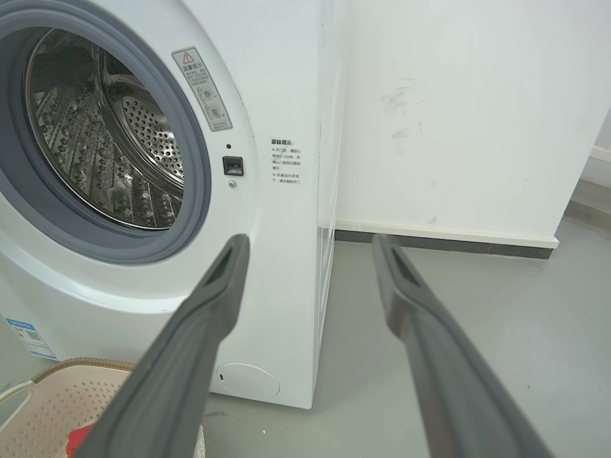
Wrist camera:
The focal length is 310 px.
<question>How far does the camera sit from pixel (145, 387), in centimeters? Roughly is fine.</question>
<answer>6 cm</answer>
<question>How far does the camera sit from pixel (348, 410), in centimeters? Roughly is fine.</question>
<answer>59 cm</answer>
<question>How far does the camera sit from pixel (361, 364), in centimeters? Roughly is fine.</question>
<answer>68 cm</answer>
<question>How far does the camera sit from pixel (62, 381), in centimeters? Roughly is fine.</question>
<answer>51 cm</answer>
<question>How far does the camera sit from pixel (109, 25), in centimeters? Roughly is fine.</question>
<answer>30 cm</answer>
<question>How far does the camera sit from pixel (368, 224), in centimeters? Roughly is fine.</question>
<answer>102 cm</answer>
